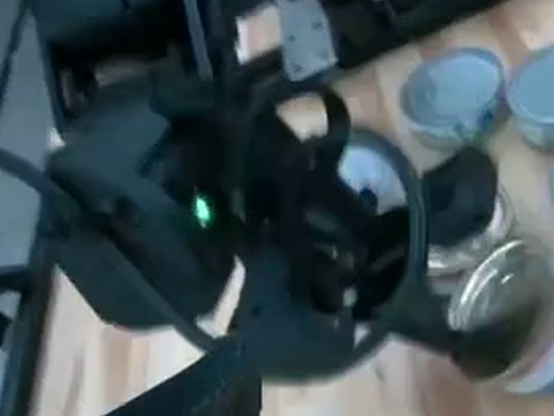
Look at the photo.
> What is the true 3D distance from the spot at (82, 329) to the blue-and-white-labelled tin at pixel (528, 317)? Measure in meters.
0.415 metres
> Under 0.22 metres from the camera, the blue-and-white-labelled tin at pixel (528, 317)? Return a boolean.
False
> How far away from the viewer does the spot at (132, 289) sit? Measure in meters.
0.260 metres
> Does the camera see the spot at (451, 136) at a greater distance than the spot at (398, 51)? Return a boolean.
False
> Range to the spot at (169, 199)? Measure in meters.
0.245 metres
